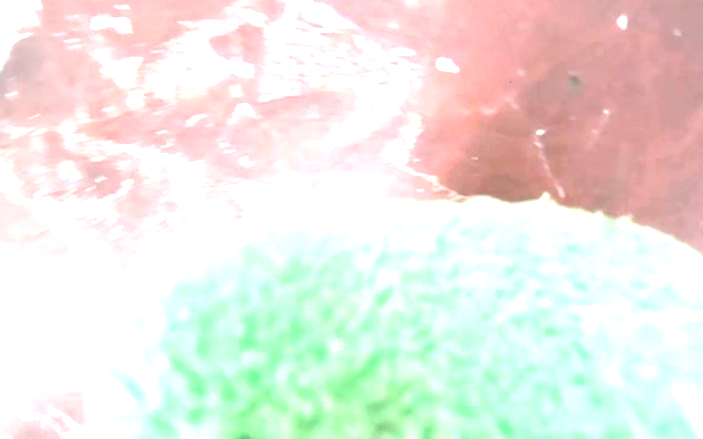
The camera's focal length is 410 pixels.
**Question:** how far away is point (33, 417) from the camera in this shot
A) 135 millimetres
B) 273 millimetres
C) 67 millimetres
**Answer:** B

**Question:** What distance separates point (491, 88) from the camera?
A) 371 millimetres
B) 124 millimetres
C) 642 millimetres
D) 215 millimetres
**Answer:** B

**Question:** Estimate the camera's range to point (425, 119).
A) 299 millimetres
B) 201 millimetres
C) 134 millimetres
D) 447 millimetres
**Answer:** C

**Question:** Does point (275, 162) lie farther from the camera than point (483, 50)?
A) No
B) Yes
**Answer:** B

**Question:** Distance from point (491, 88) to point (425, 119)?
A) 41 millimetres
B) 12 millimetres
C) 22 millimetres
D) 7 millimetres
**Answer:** C

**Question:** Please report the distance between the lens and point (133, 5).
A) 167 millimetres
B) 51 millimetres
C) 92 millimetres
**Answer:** A

